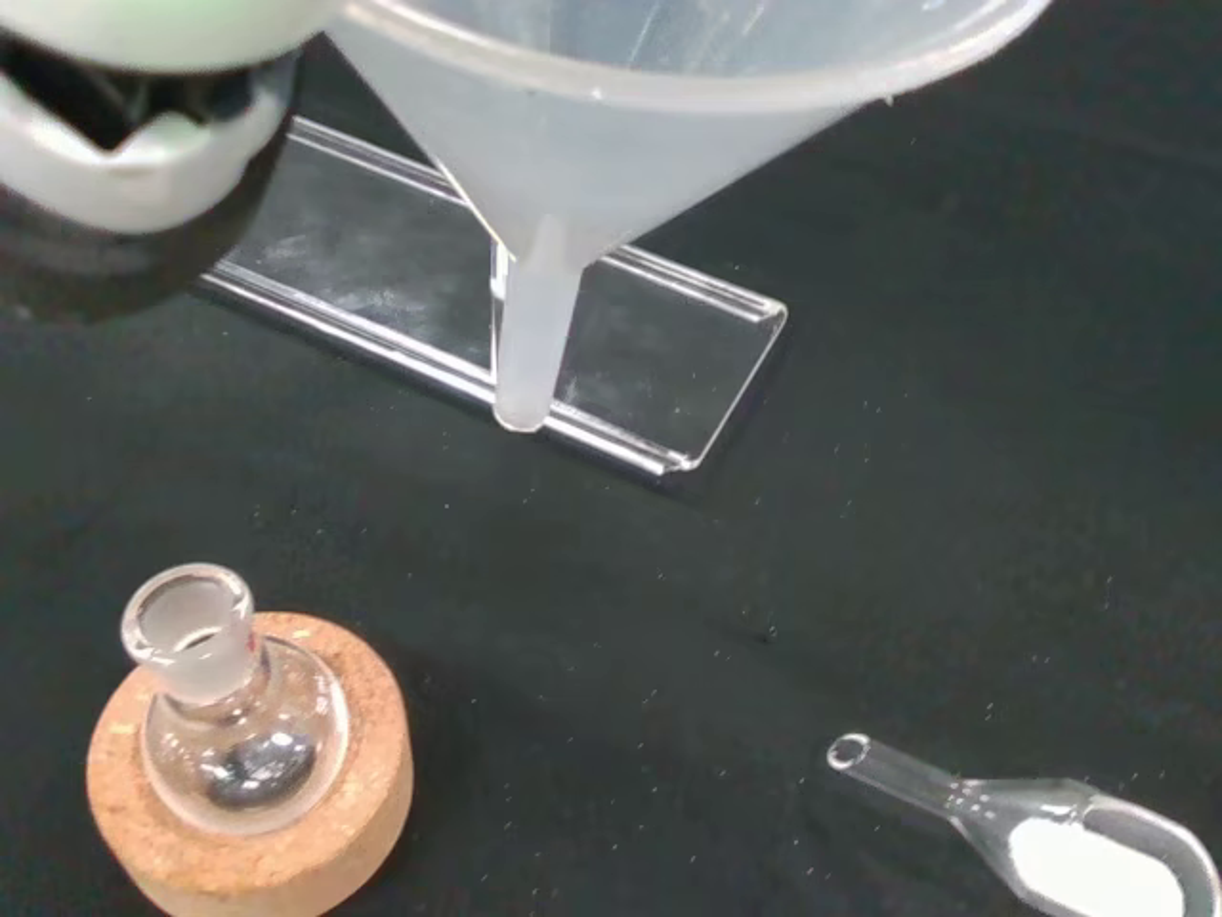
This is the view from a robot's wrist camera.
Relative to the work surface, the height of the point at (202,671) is 8cm.
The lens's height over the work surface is 31cm.
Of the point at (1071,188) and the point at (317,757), the point at (317,757) is higher.
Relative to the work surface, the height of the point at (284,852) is 3cm.
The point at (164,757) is 4cm above the work surface.
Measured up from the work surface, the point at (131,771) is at 3cm.
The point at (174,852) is 3cm above the work surface.
